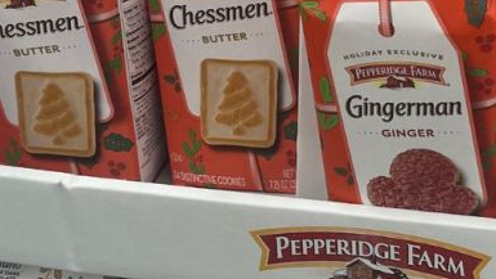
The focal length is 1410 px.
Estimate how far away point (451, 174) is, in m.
0.691
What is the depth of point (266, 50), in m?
0.723
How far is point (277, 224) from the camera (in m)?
0.703
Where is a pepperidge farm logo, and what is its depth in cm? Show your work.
Position in the image: (371, 257)
Opposite edges: (255, 242), (485, 268)
Apparent size = sqrt((485 - 255)**2 + (268 - 242)**2) = 231 px
Physical size ~ 11.5 cm
Distance = focal length * physical size / apparent size = 1410 * 11.5 / 231 = 70.2 cm
